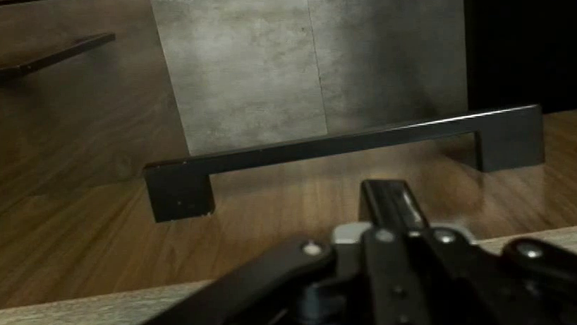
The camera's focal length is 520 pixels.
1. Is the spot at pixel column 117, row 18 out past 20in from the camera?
yes
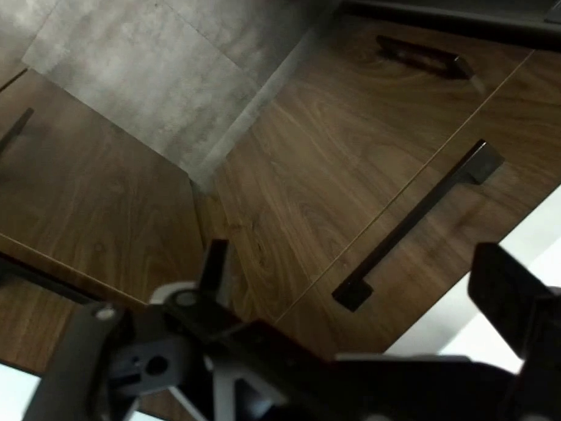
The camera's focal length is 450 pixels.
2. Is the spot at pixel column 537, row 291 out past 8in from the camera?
no
